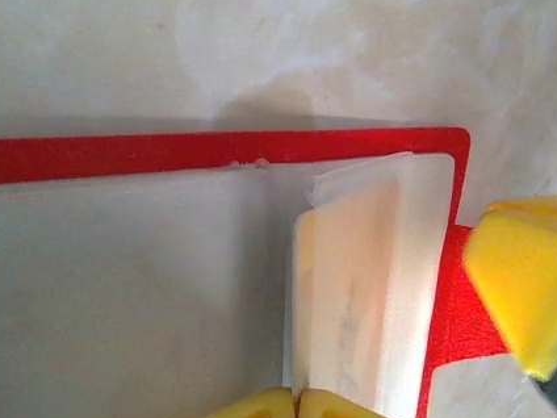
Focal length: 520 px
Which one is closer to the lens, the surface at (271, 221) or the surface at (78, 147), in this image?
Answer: The surface at (78, 147).
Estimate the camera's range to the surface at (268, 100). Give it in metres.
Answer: 0.099 m.
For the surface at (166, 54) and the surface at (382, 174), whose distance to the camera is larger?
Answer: The surface at (382, 174).
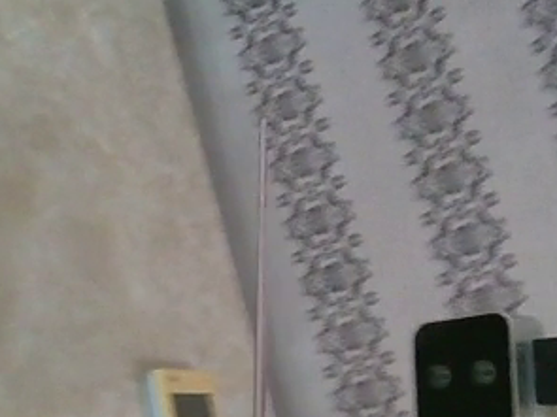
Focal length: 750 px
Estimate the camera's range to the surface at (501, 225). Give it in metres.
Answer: 0.688 m.
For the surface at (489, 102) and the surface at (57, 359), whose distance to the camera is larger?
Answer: The surface at (489, 102).
